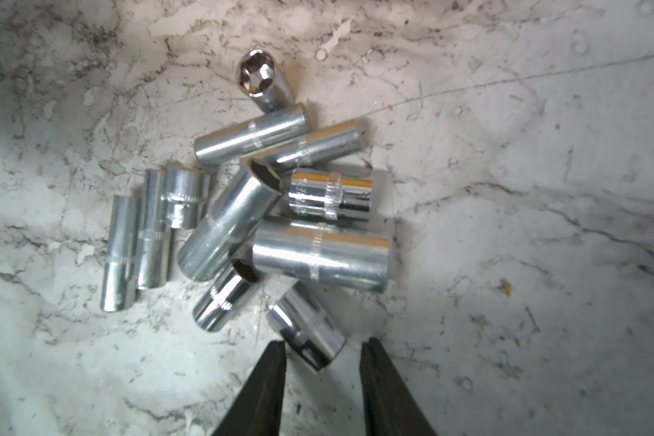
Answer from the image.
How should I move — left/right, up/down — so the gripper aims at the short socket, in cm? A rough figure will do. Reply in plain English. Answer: I'd say 1 cm to the left and 1 cm up.
